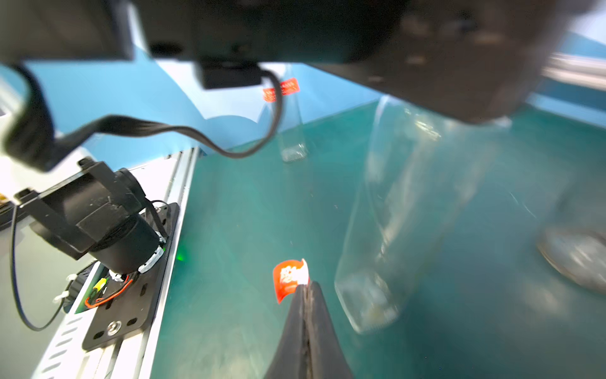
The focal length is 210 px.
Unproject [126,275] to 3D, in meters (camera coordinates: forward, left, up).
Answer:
(0.285, 0.238, -0.124)

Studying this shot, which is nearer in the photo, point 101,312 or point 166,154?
point 101,312

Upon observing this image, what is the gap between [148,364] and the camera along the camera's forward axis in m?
0.218

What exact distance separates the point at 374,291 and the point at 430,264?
72 millimetres

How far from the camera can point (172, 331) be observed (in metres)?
0.238

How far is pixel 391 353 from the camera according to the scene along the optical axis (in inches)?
7.56

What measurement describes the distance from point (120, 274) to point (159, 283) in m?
0.054

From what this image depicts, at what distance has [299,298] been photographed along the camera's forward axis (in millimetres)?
82

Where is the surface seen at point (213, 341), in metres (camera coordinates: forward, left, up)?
(0.224, 0.095, -0.161)

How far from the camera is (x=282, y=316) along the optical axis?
0.754 feet

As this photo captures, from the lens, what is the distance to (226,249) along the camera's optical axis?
30.9 cm

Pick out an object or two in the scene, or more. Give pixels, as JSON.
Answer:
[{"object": "clear glass bottle", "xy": [393, 213]}, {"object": "curled red-and-white paper label", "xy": [289, 279]}]

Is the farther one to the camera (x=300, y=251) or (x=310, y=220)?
(x=310, y=220)

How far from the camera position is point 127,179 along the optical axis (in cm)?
25.7

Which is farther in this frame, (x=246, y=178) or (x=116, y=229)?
(x=246, y=178)

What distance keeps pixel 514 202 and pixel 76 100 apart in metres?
0.833

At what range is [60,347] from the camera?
24.3cm

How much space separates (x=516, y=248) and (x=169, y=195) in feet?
1.803
